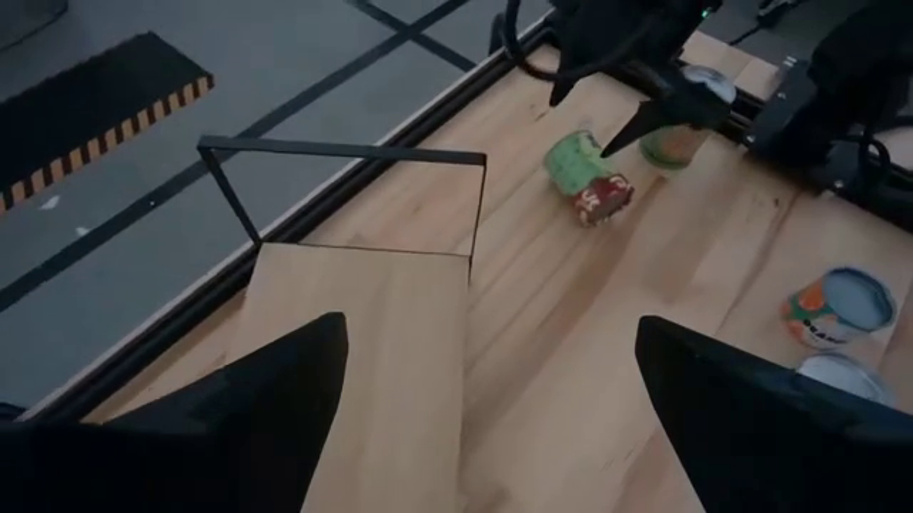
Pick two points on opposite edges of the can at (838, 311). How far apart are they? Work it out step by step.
Physical size ≈ 6.0 cm
Opposite edges: (821, 276), (852, 338)
Size in the image = √((852 − 821)² + (338 − 276)²) = 69 px
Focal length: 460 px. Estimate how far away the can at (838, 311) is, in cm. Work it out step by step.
Distance = focal length × physical size / size in the image = 460 × 6.0 / 69 = 40.0 cm
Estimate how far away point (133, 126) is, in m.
1.698
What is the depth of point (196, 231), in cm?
148.7
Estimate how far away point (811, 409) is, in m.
0.064
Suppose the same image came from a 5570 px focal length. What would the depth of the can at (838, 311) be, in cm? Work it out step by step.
Distance = focal length × physical size / size in the image = 5570 × 6.0 / 69 = 484.3 cm
